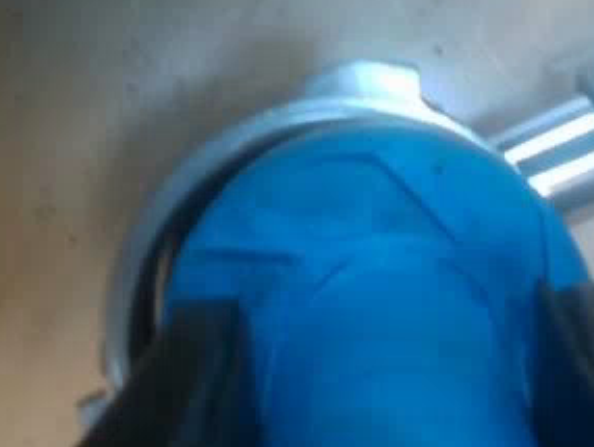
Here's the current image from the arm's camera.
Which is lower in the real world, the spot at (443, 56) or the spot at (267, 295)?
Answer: spot at (443, 56)
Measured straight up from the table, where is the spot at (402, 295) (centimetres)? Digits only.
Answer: 7.3
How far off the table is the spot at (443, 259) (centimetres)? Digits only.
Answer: 6.3
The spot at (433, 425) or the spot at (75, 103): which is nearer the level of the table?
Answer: spot at (75, 103)
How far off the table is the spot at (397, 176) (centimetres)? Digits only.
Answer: 5.6
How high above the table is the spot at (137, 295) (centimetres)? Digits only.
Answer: 3.3
